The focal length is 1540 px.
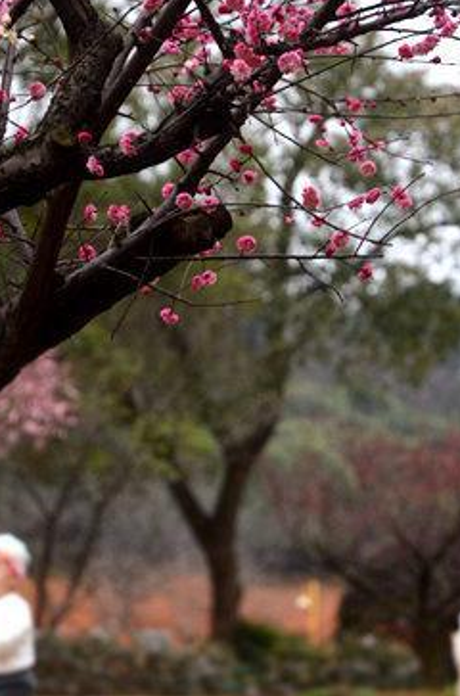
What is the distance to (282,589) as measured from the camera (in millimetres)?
28580

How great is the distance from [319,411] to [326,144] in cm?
2459

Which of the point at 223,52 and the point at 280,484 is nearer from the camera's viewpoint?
the point at 223,52

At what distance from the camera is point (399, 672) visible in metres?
20.0

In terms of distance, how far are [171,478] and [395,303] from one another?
11.9 ft

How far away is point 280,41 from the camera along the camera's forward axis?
4.06 meters

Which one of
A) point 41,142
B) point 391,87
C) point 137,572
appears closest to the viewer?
point 41,142

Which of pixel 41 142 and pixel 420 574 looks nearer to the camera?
pixel 41 142

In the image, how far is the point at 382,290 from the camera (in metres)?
19.7

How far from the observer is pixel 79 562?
20615 millimetres

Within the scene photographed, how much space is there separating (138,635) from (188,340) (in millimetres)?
4100

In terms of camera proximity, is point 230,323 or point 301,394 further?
point 301,394

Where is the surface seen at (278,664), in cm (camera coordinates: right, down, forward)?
(62, 401, 1971)

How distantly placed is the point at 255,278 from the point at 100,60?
50.4 ft

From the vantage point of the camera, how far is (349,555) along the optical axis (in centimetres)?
1987

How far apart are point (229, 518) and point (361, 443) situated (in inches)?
79.3

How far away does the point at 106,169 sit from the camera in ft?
13.2

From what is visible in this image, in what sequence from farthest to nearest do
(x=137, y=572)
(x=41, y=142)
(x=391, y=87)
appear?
1. (x=137, y=572)
2. (x=391, y=87)
3. (x=41, y=142)

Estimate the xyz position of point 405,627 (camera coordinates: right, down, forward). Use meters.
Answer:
(2.33, 3.72, 20.69)

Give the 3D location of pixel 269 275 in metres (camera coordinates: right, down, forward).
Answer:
(0.49, -0.92, 19.38)

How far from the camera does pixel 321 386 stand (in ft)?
97.7

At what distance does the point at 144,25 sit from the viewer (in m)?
4.15

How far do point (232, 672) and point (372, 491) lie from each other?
284 centimetres
